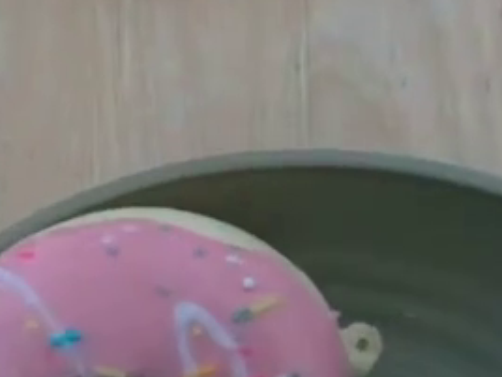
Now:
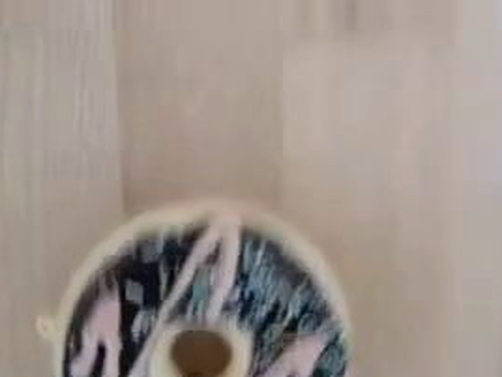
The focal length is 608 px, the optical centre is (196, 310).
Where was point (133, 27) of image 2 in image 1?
out of view
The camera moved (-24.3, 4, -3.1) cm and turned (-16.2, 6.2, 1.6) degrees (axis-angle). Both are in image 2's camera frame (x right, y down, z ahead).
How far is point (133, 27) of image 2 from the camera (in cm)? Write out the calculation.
Match in image 1: out of view, so can't triangulate
Depth by eye ≈ 16.0 cm
